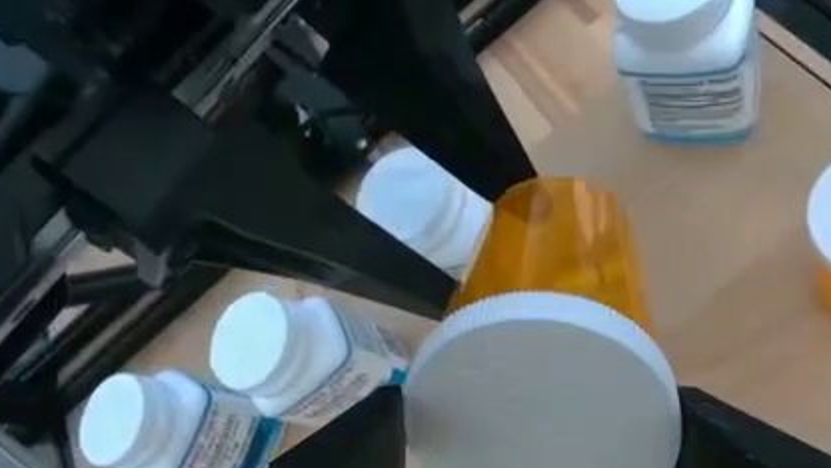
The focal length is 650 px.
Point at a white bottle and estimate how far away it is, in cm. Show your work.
Location: (686, 45)
Edge pixels: (616, 40), (756, 40)
Span in pixels = 756 - 616 = 140 px
True span: about 5.0 cm
Distance = focal length * true span / span in pixels = 650 * 5.0 / 140 = 23.2 cm
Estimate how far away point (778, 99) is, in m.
0.281
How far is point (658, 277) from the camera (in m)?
0.280
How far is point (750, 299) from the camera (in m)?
0.262
